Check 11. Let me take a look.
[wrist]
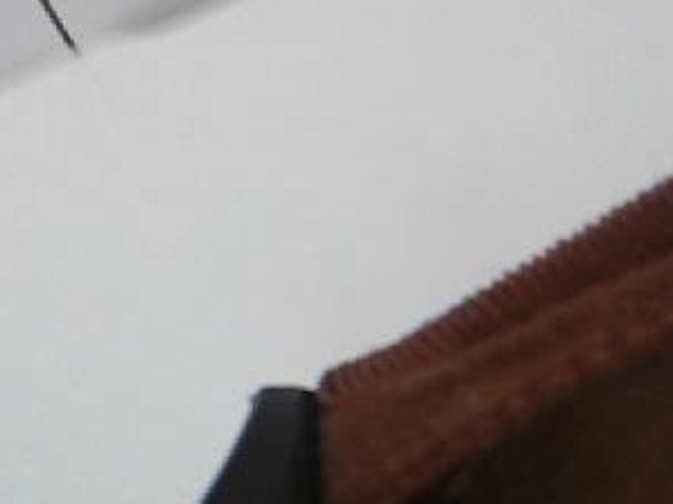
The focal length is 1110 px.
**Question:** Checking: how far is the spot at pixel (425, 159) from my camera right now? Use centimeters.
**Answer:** 65.1cm.

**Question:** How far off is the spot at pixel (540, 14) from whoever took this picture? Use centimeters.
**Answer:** 70.2cm.

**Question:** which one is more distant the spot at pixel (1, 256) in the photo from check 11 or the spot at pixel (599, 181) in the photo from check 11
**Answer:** The spot at pixel (1, 256) in the photo from check 11.

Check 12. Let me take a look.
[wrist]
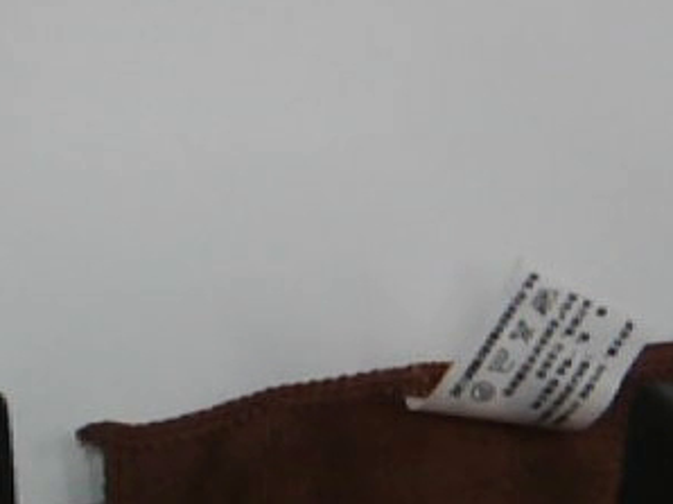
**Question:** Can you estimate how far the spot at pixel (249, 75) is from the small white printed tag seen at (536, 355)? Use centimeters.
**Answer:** 9.6cm.

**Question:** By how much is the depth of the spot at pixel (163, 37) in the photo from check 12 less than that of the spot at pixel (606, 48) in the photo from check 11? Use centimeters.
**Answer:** 41.0cm.

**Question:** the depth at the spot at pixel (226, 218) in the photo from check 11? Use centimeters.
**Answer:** 67.2cm.

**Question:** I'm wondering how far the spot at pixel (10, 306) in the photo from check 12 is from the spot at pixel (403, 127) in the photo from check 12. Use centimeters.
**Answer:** 9.0cm.

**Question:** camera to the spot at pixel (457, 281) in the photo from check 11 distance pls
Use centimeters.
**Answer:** 58.7cm.

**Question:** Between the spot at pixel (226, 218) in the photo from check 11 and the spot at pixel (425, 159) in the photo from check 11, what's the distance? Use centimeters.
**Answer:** 12.5cm.

